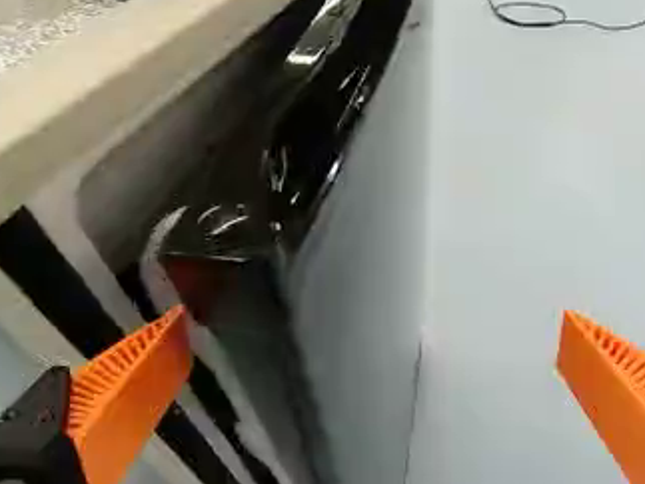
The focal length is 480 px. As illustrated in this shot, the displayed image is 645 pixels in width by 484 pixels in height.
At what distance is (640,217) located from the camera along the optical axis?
3.735 ft

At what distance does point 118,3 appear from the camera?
26.0 centimetres

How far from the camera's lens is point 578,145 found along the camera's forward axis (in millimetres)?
1359

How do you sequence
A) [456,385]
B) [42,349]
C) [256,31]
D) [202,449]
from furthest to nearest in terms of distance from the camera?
[456,385]
[202,449]
[256,31]
[42,349]

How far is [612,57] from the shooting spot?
167.8 centimetres

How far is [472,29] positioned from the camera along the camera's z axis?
76.90 inches

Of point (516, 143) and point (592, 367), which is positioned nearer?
point (592, 367)

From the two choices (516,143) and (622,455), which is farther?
(516,143)

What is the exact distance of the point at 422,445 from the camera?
843 millimetres

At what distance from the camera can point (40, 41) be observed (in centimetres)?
23.5

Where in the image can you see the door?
[366,299]

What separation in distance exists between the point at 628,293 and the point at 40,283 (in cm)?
113.0

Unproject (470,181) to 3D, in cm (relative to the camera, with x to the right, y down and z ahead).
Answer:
(42.0, -17.2, 130.2)

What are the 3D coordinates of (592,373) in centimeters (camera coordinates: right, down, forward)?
(9.0, 4.4, 15.1)

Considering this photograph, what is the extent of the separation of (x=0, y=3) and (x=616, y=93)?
1762mm

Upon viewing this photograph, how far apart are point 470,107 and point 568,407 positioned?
3.399 feet

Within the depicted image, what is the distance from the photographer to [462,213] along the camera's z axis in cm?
122.0

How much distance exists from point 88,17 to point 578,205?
1.234 metres
